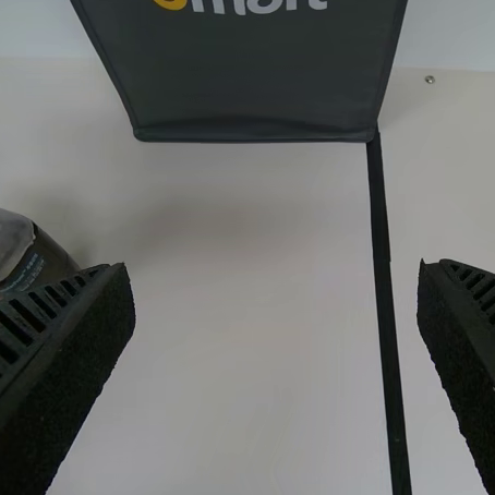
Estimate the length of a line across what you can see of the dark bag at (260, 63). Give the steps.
Physical size ≈ 28.8 cm
Opposite edges: (104, 63), (390, 63)
Size in pixels = 390 - 104 = 286 px
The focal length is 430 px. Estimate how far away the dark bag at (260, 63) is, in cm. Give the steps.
Distance from the camera = focal length · physical size / size in pixels = 430 · 28.8 / 286 = 43.3 cm
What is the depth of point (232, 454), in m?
0.385
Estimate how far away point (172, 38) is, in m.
0.390
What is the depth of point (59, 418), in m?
0.079
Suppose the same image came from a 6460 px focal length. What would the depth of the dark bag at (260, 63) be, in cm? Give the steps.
Distance from the camera = focal length · physical size / size in pixels = 6460 · 28.8 / 286 = 650.5 cm
